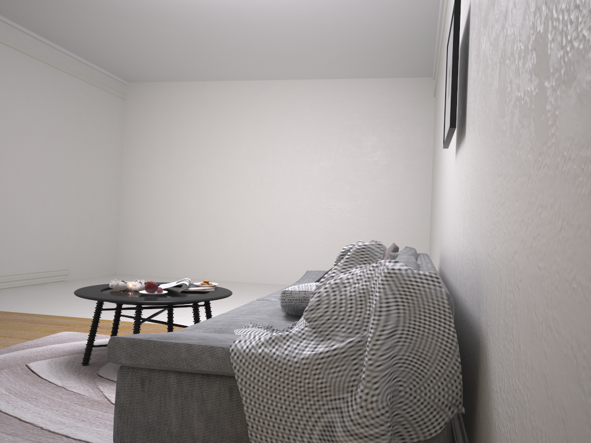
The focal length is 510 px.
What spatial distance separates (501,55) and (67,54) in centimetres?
726

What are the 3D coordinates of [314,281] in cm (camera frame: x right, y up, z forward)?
(-1, -49, 420)

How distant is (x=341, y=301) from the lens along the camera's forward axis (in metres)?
1.59

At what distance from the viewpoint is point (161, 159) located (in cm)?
842

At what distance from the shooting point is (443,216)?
386 cm

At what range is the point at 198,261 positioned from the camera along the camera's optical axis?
8255 mm

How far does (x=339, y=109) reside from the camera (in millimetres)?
7867

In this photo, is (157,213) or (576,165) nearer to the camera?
(576,165)

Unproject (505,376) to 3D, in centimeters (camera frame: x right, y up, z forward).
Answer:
(40, -32, 107)

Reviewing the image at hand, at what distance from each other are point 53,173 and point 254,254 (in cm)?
306

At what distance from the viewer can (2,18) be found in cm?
596

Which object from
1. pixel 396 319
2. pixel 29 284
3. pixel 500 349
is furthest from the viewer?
pixel 29 284

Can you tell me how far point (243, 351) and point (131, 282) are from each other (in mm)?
2022

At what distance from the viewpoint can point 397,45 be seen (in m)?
6.36

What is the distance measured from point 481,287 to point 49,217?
678 cm

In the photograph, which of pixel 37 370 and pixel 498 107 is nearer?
pixel 498 107

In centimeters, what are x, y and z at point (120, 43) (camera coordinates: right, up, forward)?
(-256, 234, 671)

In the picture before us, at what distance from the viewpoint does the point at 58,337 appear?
3.68 m

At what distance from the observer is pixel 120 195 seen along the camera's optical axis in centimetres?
854

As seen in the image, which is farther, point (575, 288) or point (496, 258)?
point (496, 258)

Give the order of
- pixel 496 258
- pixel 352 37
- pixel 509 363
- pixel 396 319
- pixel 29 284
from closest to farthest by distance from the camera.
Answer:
pixel 509 363 < pixel 496 258 < pixel 396 319 < pixel 352 37 < pixel 29 284

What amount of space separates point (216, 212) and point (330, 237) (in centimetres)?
190

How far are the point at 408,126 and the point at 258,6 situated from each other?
3.12m
